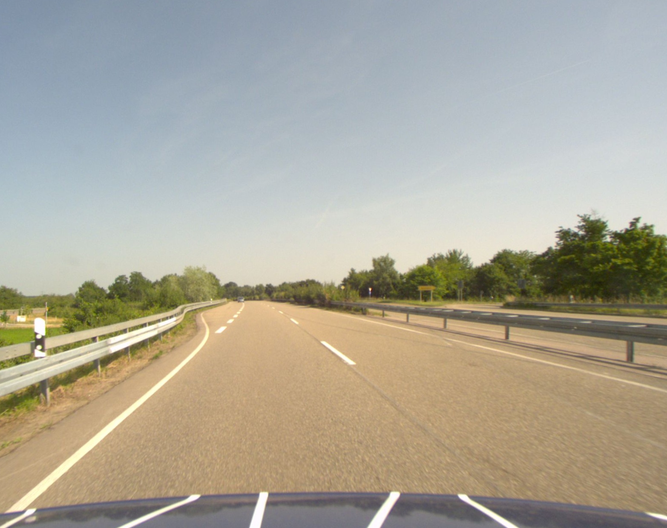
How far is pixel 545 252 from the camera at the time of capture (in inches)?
2429

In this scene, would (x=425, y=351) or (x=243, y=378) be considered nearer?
(x=243, y=378)

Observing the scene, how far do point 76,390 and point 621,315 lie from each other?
99.1ft

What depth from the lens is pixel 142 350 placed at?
1061cm

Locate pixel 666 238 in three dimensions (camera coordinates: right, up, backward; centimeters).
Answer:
(2462, 164, -3514)

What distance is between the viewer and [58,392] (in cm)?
585

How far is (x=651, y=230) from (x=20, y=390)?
4325 cm

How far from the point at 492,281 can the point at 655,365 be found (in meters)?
79.1

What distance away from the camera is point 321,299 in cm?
4264

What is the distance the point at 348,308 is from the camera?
32.9m

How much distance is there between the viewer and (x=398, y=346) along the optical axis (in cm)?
1159

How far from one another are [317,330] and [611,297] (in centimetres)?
2990

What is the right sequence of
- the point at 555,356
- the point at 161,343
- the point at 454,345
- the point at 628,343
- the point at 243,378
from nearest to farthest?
the point at 243,378 < the point at 628,343 < the point at 555,356 < the point at 454,345 < the point at 161,343

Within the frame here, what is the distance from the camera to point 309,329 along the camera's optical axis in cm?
1738

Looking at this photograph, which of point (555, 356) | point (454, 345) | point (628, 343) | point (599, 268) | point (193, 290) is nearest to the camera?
point (628, 343)

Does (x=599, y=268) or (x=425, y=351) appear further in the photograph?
(x=599, y=268)

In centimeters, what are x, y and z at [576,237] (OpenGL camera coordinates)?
(2207, 217, -4185)

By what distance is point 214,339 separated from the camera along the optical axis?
1385 cm

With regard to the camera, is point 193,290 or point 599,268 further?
point 193,290

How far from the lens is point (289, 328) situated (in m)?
18.3

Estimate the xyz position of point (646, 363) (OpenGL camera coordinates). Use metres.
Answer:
(7.49, -2.53, -10.97)

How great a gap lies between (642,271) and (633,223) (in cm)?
420

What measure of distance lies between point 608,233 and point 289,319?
31.6 m
